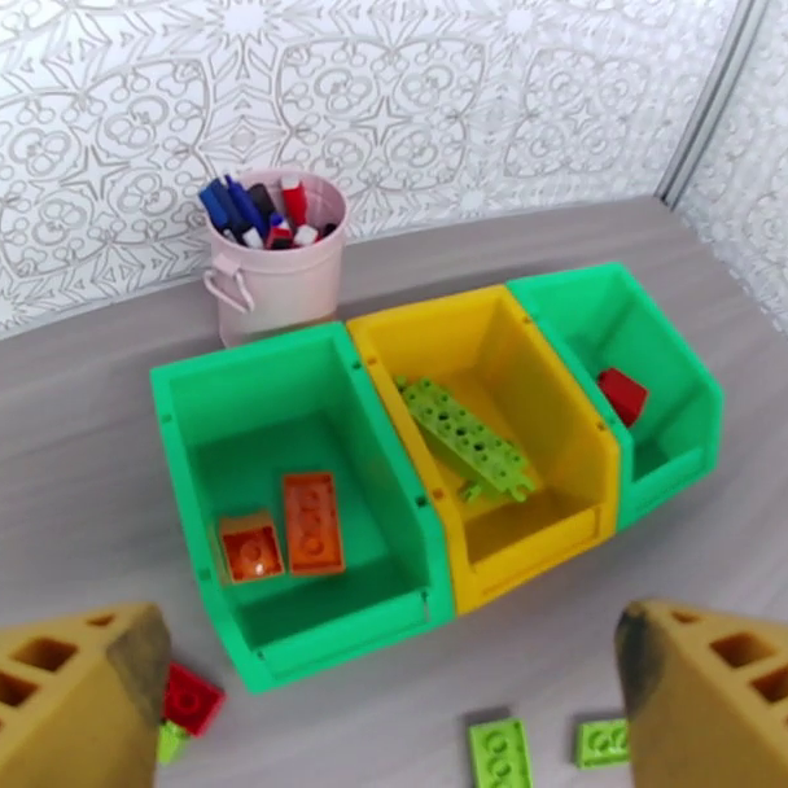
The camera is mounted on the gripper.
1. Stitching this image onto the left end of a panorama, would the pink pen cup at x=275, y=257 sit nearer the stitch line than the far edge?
No
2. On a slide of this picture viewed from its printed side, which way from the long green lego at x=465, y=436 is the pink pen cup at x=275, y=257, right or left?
Left
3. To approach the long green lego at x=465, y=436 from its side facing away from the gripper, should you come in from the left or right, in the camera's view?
Right
